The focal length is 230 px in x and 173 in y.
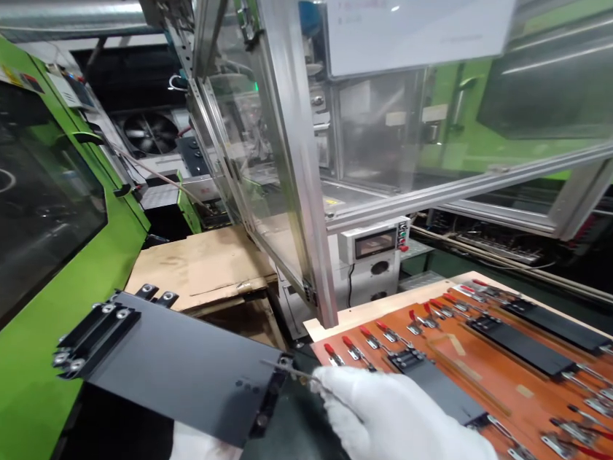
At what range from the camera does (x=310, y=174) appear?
261 millimetres

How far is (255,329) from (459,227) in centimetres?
195.1

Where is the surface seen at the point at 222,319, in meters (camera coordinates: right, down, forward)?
(-0.512, 0.719, 1.347)

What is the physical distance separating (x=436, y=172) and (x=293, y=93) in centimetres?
204.3

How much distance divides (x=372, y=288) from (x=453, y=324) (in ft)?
1.60

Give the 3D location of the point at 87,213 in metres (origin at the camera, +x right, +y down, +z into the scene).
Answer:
(-1.172, -0.115, 1.057)

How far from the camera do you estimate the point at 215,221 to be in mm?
3354

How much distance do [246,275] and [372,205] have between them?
0.55 meters

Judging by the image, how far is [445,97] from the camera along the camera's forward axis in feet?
5.18

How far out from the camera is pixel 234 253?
0.88 metres

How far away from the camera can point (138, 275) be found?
79.9 cm

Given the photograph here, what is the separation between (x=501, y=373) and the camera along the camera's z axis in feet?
2.42

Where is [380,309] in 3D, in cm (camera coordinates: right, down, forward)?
(26.5, 39.3, 92.4)

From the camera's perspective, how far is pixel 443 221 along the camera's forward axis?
2262mm

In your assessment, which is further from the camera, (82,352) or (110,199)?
(110,199)

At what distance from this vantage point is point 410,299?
0.98 m

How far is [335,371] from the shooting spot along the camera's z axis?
21.7cm

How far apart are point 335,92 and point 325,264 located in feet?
3.94

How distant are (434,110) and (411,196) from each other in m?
0.67
